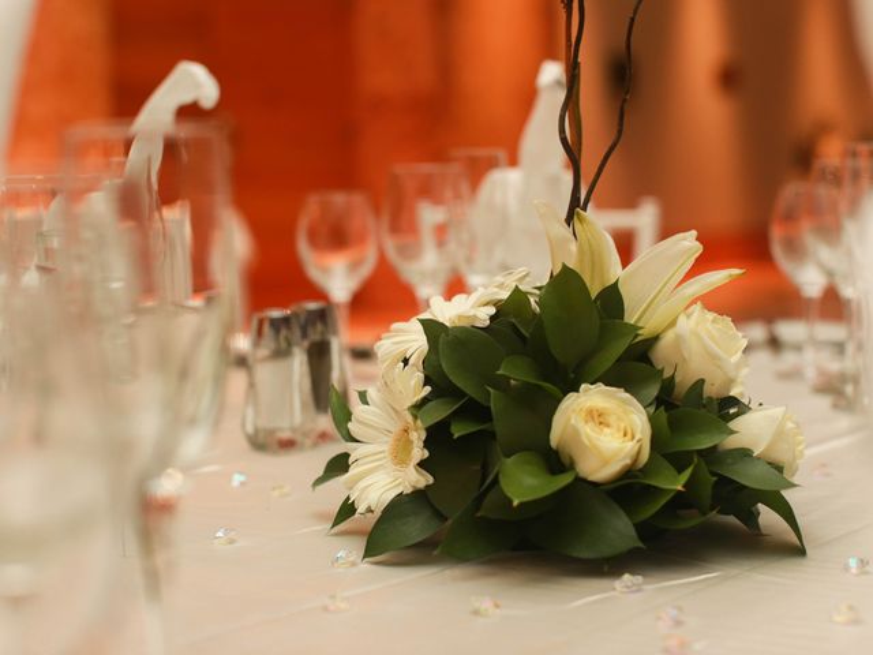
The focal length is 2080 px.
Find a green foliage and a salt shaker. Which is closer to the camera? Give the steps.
Green foliage: pixel (521, 459), depth ≈ 113.9 cm
Salt shaker: pixel (278, 384), depth ≈ 147.6 cm
Comparison: 113.9 < 147.6
Answer: green foliage
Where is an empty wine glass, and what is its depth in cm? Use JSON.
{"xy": [800, 258], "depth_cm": 176.8}
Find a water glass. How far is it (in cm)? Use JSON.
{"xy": [424, 224], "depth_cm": 168.0}
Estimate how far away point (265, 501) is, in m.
1.318
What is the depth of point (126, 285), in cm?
95.8
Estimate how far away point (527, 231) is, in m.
1.715
